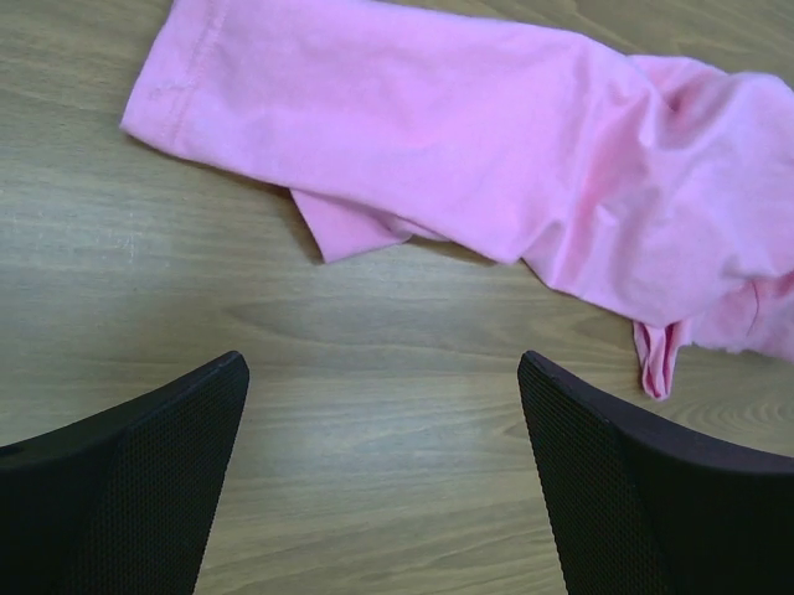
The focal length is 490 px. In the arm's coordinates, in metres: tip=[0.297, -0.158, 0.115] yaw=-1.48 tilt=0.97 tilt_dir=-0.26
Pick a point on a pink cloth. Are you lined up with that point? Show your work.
Pink cloth: at (635, 174)
Where the gripper would land if lowered vertically: (296, 344)
Error right in the picture ≈ 0.190 m
Error up in the picture ≈ 0.096 m
Picture right, in the arm's axes = (cos(yaw), sin(yaw)) = (cos(-1.48), sin(-1.48)) = (0.091, -0.996)
Picture up, in the arm's axes = (-sin(yaw), cos(yaw)) = (0.996, 0.091)
Move = error right · picture right + error up · picture up = 0.190 · (0.091, -0.996) + 0.096 · (0.996, 0.091) = (0.113, -0.181) m
Target = tip + move = (0.297, -0.158) + (0.113, -0.181) = (0.410, -0.339) m
Distance to move = √(0.113² + (-0.181)²) = 0.213 m
Lined up (within 0.02 m)? 0.213 ≥ 0.02, so no
